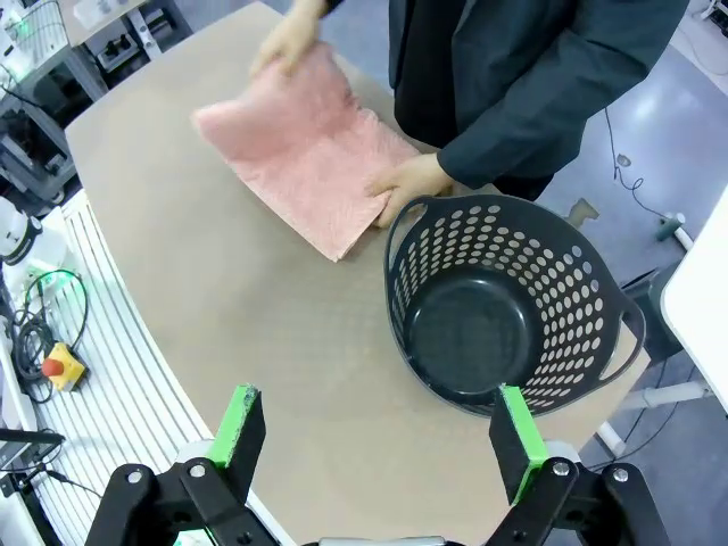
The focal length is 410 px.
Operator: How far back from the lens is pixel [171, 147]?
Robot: approximately 72.6 centimetres
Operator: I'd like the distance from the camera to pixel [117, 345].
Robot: approximately 75.6 centimetres
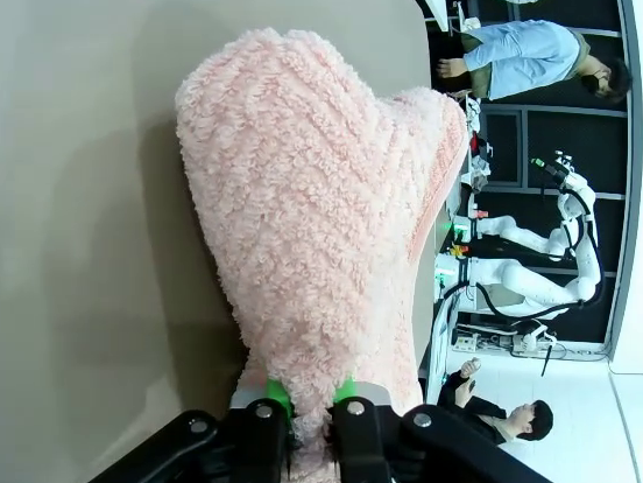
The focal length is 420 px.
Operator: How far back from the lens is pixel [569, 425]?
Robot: approximately 318.2 centimetres
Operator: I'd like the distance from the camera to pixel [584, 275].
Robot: approximately 150.5 centimetres
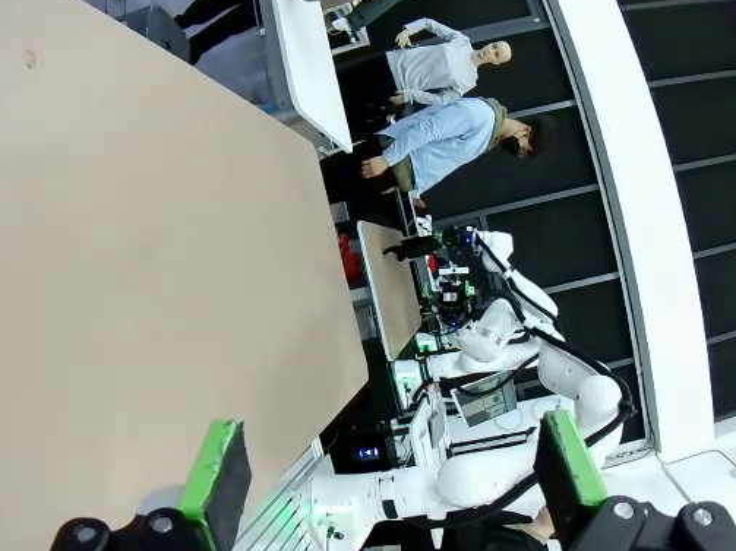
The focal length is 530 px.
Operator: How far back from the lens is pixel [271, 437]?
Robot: approximately 69.9 centimetres
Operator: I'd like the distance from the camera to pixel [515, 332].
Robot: approximately 131.1 centimetres
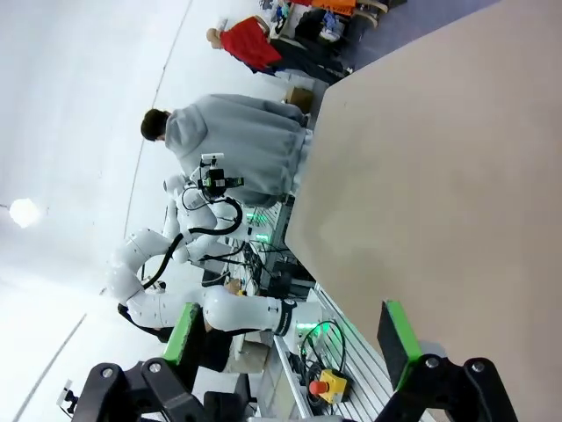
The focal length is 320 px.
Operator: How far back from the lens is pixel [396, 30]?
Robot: approximately 246.7 centimetres
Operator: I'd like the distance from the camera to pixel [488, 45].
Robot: approximately 35.5 centimetres
